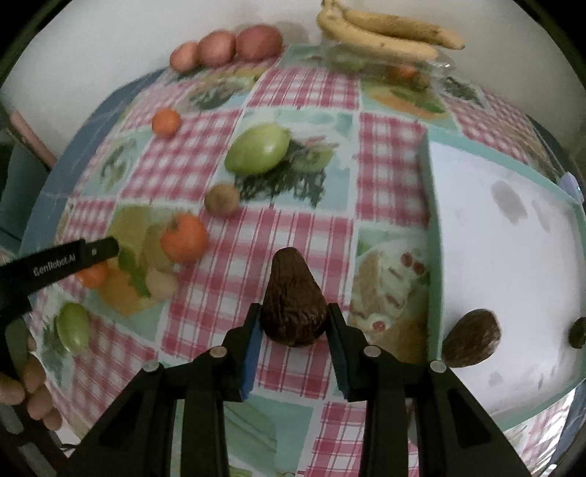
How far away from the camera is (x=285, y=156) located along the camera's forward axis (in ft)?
0.600

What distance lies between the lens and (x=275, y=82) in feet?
0.744

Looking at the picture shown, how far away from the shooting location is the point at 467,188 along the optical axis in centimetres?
15.0

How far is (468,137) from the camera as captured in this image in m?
0.167

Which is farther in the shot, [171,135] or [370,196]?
[171,135]

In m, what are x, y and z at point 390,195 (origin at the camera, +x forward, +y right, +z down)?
(0.160, 0.077, -0.044)

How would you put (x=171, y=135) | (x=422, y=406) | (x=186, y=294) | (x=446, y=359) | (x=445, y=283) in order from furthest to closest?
1. (x=171, y=135)
2. (x=186, y=294)
3. (x=445, y=283)
4. (x=446, y=359)
5. (x=422, y=406)

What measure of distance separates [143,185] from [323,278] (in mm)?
207

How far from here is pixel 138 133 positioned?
0.236m

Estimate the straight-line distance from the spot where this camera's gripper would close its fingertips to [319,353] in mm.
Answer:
31

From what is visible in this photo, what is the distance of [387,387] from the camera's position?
54 mm

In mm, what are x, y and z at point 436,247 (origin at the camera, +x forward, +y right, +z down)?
(121, 90, -3)

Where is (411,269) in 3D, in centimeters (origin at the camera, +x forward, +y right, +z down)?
(14.0, 8.3, 1.2)

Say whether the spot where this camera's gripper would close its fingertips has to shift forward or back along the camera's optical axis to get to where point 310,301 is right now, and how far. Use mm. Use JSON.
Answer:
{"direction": "back", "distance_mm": 29}

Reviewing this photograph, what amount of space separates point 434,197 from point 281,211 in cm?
11.0

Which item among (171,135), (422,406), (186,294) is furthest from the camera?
(171,135)

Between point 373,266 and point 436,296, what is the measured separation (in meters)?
0.047

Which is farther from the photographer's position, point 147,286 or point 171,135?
point 171,135

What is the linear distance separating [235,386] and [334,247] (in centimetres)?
11.2

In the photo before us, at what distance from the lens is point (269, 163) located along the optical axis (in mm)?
160

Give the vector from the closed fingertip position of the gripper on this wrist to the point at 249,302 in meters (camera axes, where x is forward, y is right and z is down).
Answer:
(0.015, -0.029, -0.003)

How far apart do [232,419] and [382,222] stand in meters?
0.175

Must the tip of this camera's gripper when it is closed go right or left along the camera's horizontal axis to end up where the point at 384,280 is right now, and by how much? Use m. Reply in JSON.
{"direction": "right", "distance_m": 0.061}

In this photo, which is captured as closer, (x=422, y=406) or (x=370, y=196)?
(x=422, y=406)

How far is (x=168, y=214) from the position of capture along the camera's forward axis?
0.581 ft

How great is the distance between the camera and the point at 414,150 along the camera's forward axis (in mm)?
170

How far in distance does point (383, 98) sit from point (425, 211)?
14.8 centimetres
